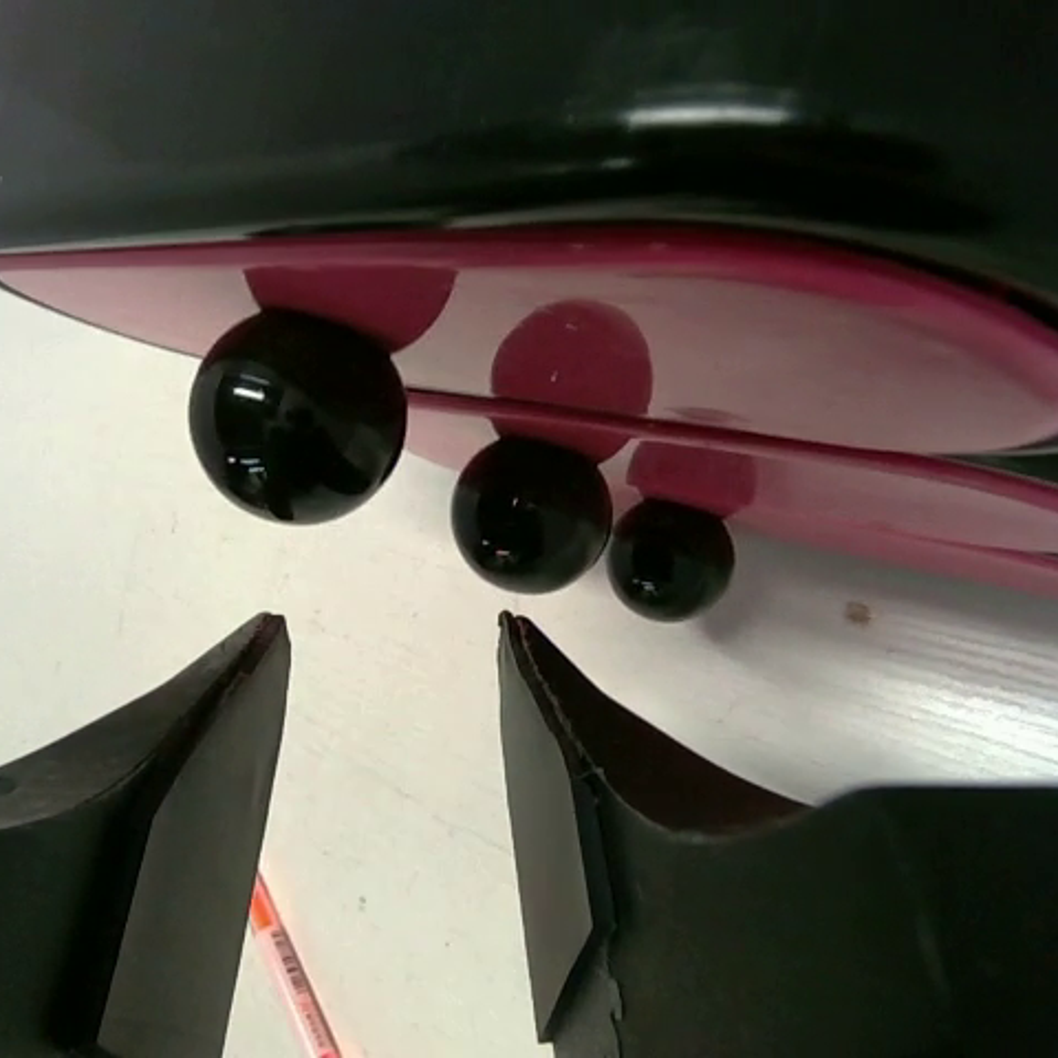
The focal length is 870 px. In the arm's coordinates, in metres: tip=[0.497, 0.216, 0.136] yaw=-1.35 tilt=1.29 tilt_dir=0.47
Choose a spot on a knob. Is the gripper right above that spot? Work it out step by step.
Knob: pixel (298, 408)
Where the gripper would land: (691, 705)
Gap right in the image ≈ 0.026 m, after correcting for the viewing angle (in raw pixels, the point is left of the landing spot)
Gap up in the image ≈ 0.019 m
Image right, in the arm's axes = (cos(yaw), sin(yaw)) = (cos(-1.35), sin(-1.35)) = (0.219, -0.976)
Image up, in the arm's axes = (-sin(yaw), cos(yaw)) = (0.976, 0.219)
Move = gap right × image right + gap up × image up = 0.026 × (0.219, -0.976) + 0.019 × (0.976, 0.219) = (0.024, -0.021) m
Goal = tip + move = (0.497, 0.216) + (0.024, -0.021) = (0.521, 0.195) m
Length of the move = √(0.024² + (-0.021)²) = 0.032 m
Lined up (within 0.02 m)? 0.032 ≥ 0.02, so no
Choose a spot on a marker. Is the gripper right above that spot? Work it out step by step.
Marker: pixel (267, 931)
Where the gripper would land: (691, 705)
Gap right in the image ≈ -0.178 m
Gap up in the image ≈ -0.070 m
Image right, in the arm's axes = (cos(yaw), sin(yaw)) = (cos(-1.35), sin(-1.35)) = (0.219, -0.976)
Image up, in the arm's axes = (-sin(yaw), cos(yaw)) = (0.976, 0.219)
Move = gap right × image right + gap up × image up = -0.178 × (0.219, -0.976) + (-0.070) × (0.976, 0.219) = (-0.107, 0.158) m
Goal = tip + move = (0.497, 0.216) + (-0.107, 0.158) = (0.390, 0.374) m
Length of the move = √((-0.107)² + 0.158²) = 0.191 m
Lined up (within 0.02 m)? 0.191 ≥ 0.02, so no
